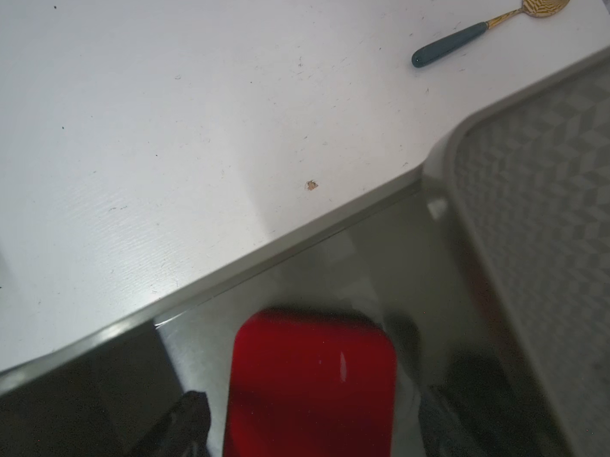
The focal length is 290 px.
What distance separates the spot at pixel (157, 85) from the camera (cm)? A rough figure will do. -> 29
What depth would a depth sensor at the camera report for the spot at pixel (98, 165) (cm)? A rough figure will do. -> 27
Is the spot at pixel (244, 114) less than 70 centimeters out from the lens? Write 1 for yes and 0 for no. -> 1
If you stretched a string from the spot at pixel (361, 111) straight to the spot at pixel (157, 85), how long would it be (cm)? A rough figure will do. -> 21
Based on this photo, what's the distance between the spot at pixel (415, 37) and the spot at pixel (99, 116) (cm)? A rough figure will do. -> 33
Is the spot at pixel (158, 49) in excess of 40 centimeters from the lens? Write 1 for yes and 0 for no. -> 0
